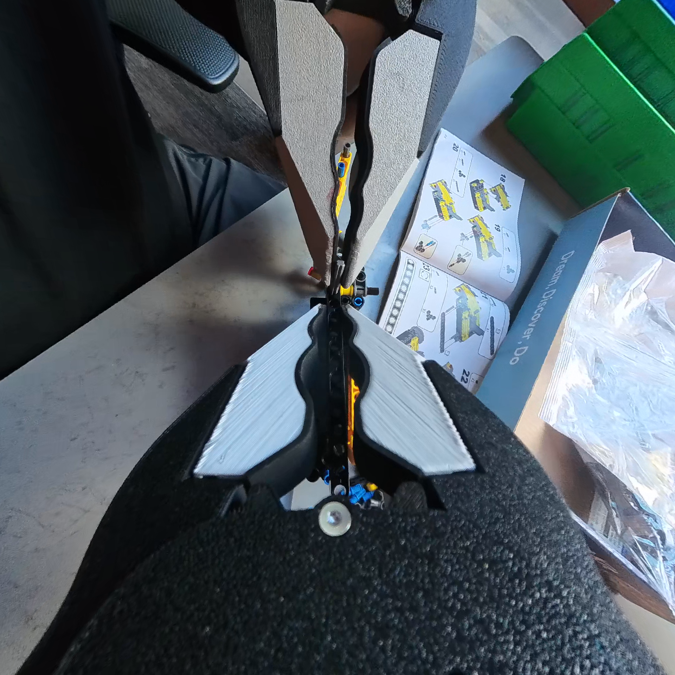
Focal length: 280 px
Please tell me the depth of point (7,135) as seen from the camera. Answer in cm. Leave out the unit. 13.1
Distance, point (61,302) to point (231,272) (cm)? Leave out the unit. 10.6
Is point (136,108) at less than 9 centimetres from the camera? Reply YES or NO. NO.
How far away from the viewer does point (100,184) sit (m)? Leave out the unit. 0.175
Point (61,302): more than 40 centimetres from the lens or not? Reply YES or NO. NO.
